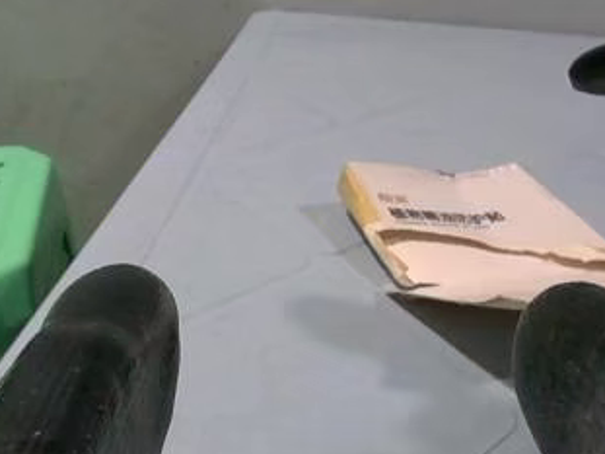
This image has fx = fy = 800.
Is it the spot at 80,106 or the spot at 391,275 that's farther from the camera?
spot at 80,106
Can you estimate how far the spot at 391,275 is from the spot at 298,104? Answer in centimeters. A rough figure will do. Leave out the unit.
22
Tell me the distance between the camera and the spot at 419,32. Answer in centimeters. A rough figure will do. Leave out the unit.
82
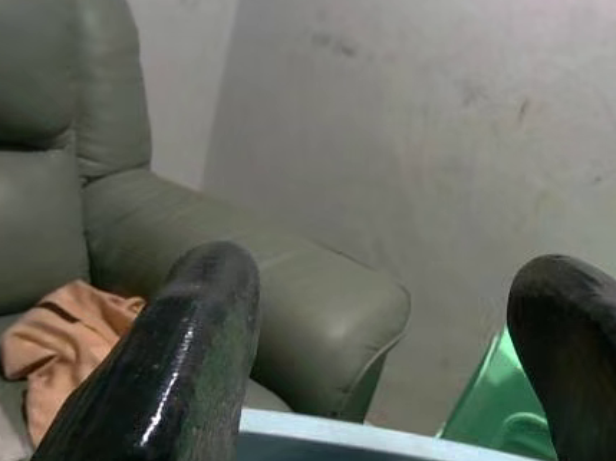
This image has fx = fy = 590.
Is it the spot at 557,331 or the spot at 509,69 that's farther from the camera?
spot at 509,69
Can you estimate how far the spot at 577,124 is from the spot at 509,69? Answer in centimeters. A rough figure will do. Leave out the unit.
17
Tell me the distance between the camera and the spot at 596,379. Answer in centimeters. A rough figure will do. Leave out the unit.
7
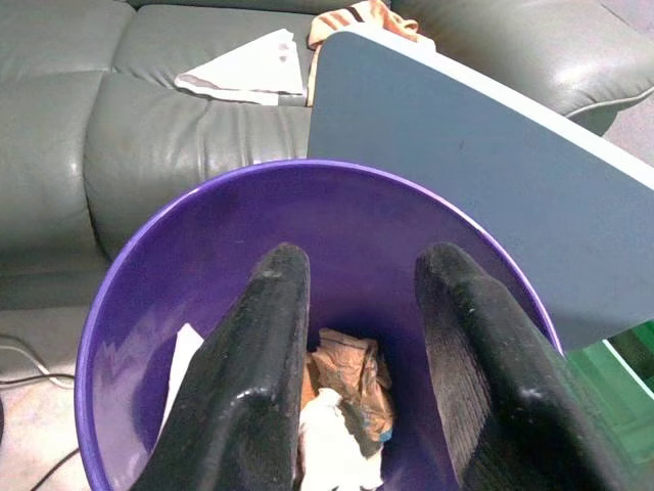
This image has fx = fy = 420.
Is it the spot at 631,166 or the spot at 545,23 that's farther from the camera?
spot at 545,23
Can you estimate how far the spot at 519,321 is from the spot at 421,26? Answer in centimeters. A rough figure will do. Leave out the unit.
86
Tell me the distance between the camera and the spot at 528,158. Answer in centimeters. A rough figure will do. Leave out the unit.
32
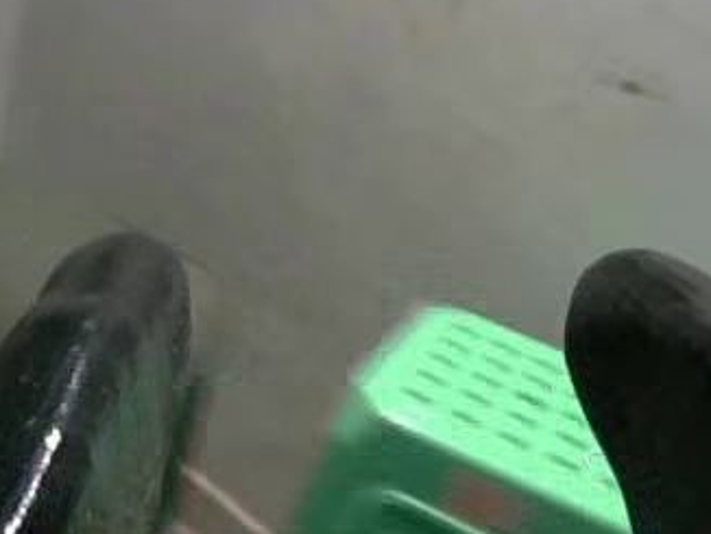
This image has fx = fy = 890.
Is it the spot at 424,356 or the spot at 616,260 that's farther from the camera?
spot at 424,356
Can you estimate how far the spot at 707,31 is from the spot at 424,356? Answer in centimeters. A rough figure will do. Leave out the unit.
42
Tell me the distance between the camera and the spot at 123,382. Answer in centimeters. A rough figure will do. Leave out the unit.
7
